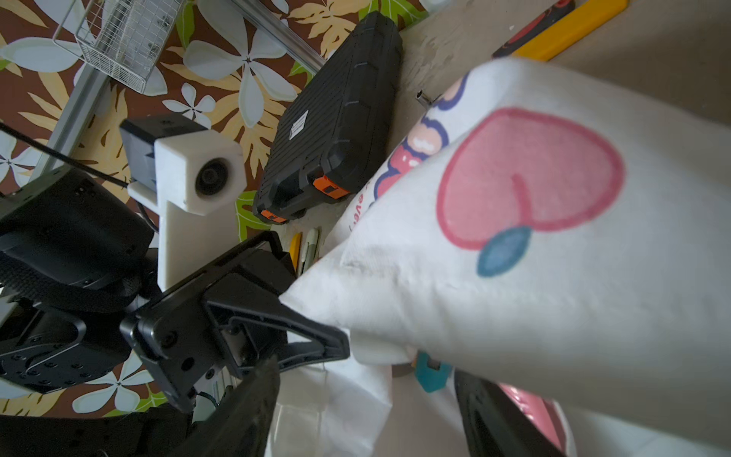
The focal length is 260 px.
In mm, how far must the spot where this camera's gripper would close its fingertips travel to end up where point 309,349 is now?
58

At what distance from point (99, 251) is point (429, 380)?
23.9 centimetres

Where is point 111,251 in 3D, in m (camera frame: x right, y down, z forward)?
(-0.163, 0.014, 0.165)

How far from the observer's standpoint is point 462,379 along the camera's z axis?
0.088 m

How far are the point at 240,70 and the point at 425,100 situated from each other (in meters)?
0.553

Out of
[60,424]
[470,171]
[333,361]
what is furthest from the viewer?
[60,424]

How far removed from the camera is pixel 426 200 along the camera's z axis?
0.077 metres

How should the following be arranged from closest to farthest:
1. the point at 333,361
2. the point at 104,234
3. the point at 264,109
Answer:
1. the point at 333,361
2. the point at 104,234
3. the point at 264,109

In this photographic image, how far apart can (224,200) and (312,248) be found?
1.042 ft

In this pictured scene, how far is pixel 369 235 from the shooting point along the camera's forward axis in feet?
0.314

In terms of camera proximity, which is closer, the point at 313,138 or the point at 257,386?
the point at 257,386

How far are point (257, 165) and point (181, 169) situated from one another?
0.629 meters

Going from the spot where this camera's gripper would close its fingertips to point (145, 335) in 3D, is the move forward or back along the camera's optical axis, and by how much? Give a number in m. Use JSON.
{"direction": "forward", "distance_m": 0.027}

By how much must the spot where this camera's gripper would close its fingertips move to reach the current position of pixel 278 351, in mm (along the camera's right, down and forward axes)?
(-52, 19, 59)

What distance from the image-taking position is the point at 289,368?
148 millimetres

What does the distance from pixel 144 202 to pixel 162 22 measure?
0.480 m

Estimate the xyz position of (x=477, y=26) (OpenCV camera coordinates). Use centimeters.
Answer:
(14.1, -23.2, 31.6)

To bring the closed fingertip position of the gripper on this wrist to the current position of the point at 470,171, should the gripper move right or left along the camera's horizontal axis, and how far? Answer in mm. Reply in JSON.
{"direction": "right", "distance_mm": 28}

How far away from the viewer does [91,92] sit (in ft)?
1.568

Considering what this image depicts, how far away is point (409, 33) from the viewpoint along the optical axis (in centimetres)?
44.5

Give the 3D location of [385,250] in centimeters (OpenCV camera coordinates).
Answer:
(0.7, 0.7, 8.8)

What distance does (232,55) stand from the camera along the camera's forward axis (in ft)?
2.032

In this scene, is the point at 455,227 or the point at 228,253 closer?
the point at 455,227

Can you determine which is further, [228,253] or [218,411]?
[228,253]

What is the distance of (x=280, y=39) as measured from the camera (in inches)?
25.80

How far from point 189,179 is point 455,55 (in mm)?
348

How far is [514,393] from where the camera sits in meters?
0.150
